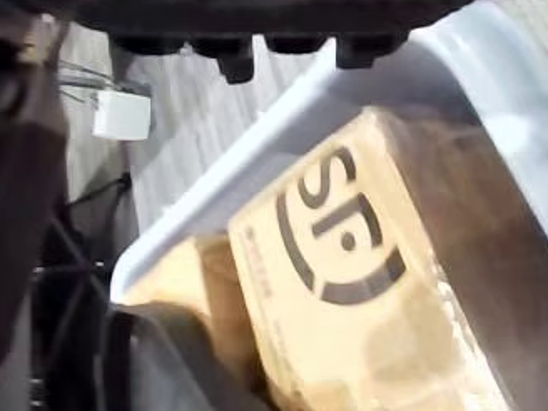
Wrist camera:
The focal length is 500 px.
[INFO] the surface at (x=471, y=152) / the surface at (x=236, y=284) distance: 0.142 m
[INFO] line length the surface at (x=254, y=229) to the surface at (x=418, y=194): 0.094 m
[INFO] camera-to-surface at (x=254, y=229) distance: 0.270 m
